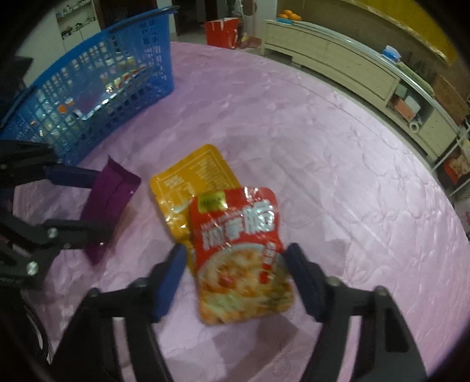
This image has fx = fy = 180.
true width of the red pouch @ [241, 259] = 2.3 inches.
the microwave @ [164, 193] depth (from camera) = No microwave visible.
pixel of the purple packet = [109, 203]
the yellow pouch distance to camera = 5.3 inches.
